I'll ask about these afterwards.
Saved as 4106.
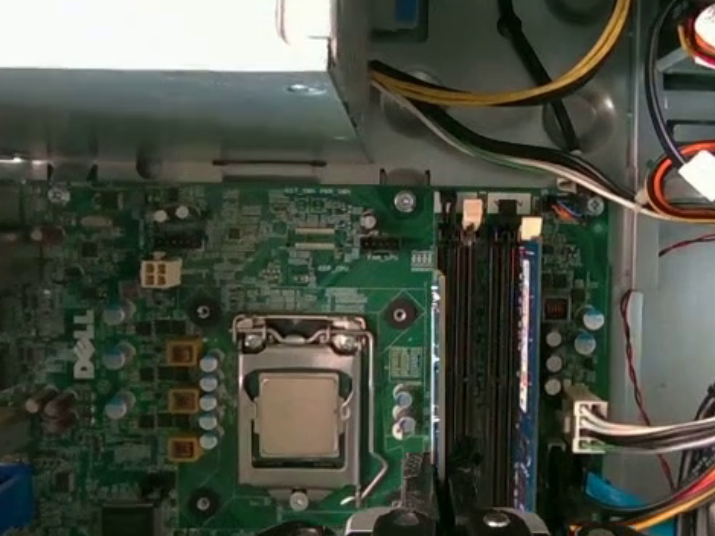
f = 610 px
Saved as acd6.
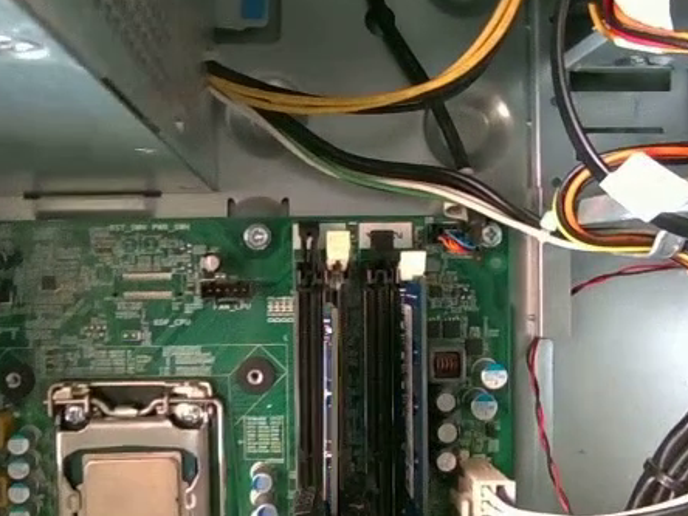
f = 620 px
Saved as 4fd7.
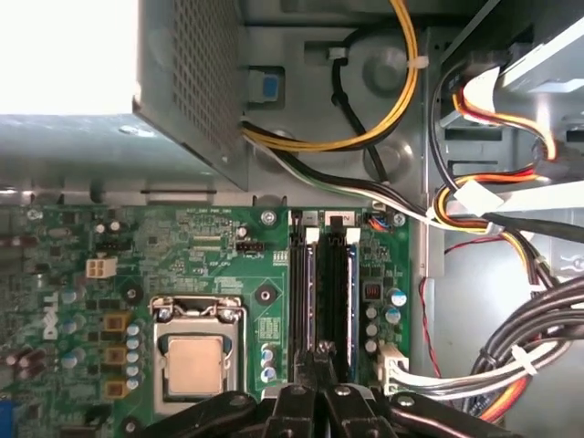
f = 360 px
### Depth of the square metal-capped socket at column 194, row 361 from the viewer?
Around 19.6 centimetres.

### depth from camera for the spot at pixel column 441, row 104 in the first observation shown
It's about 20.6 centimetres away.

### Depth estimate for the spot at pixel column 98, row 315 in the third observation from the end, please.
I'd say 23.9 centimetres.

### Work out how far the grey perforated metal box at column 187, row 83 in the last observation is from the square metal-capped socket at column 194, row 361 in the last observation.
That's roughly 15.4 centimetres.

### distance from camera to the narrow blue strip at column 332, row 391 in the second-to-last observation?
The camera is 17.4 centimetres from the narrow blue strip at column 332, row 391 in the second-to-last observation.

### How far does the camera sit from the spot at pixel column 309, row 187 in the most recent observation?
20.6 centimetres or so.

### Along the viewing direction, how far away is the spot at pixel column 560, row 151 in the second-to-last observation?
It's roughly 20.3 centimetres from the lens.

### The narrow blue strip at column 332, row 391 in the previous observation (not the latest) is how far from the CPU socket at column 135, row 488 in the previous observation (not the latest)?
My estimate is 6.8 centimetres.

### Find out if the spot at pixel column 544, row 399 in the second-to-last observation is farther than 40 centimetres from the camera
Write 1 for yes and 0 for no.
0

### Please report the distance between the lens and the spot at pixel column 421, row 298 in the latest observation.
Depth: 20.6 centimetres.

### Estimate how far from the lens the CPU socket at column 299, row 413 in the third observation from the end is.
That's 23.0 centimetres.

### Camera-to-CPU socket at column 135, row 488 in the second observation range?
That's 17.9 centimetres.

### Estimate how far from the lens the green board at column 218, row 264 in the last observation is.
Close to 20.2 centimetres.

